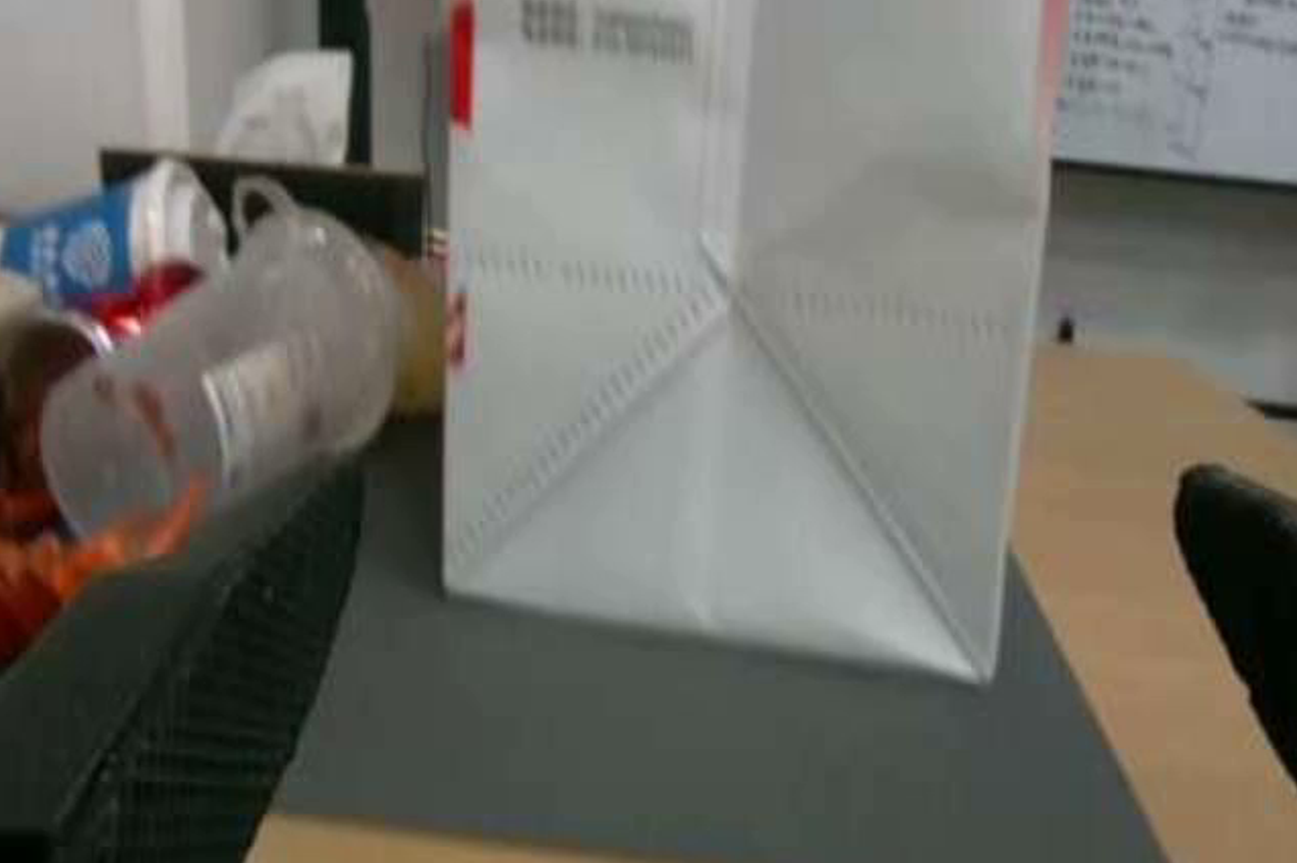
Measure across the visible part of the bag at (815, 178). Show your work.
Actual size ≈ 18.5 cm
Endpoints: (451, 151), (1044, 195)
Apparent size = √((1044 − 451)² + (195 − 151)²) = 595 px
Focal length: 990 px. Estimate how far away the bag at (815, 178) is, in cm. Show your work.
Depth = focal length × actual size ÷ apparent size = 990 × 18.5 ÷ 595 = 30.8 cm
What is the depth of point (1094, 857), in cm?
23.6
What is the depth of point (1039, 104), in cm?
28.7
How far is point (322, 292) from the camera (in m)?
0.412
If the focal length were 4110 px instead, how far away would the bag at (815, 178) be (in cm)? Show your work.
Depth = focal length × actual size ÷ apparent size = 4110 × 18.5 ÷ 595 = 127.8 cm
